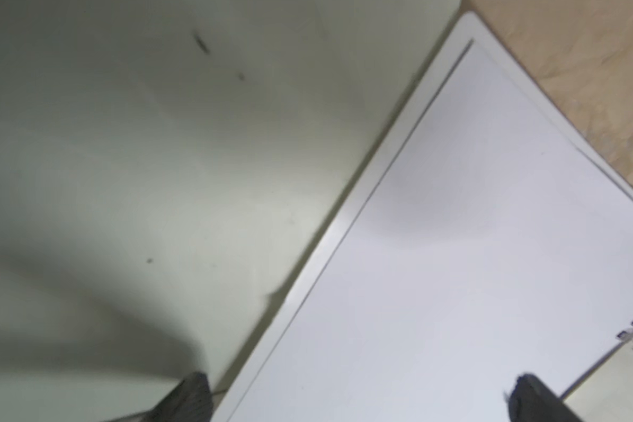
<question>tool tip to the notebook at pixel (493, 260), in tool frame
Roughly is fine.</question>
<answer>5 cm to the right, 1 cm up, 4 cm forward.</answer>
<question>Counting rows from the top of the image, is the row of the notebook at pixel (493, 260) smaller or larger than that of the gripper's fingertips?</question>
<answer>Smaller.</answer>
